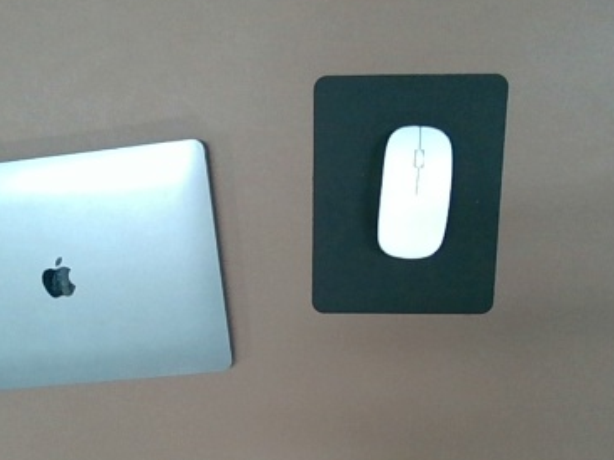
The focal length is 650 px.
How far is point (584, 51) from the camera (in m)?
0.540
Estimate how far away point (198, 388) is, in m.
0.626
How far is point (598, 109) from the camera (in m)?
0.550
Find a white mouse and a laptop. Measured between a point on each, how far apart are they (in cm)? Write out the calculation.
White mouse: at (418, 163), depth: about 54.5 cm
Laptop: at (67, 267), depth: about 59.9 cm
Difference in the image plane: about 32.2 cm
Depth difference = 59.9 - 54.5 = 5.4 cm
Straight-line distance = sqrt(difference in the image plane^2 + depth difference^2) = sqrt(32.2^2 + 5.4^2) = 32.6 cm
